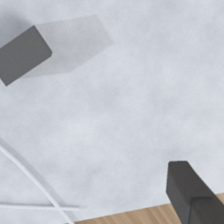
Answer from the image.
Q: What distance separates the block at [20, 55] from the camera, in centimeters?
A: Somewhere near 31.3 cm.
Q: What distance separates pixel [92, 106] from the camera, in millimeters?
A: 369 mm or so.
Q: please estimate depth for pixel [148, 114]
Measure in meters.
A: I'd say 0.379 m.
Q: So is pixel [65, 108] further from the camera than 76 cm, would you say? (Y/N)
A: N
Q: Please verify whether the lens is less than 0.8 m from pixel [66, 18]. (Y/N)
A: Y
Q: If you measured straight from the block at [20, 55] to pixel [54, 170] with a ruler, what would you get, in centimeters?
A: Around 14.1 cm, point to point.
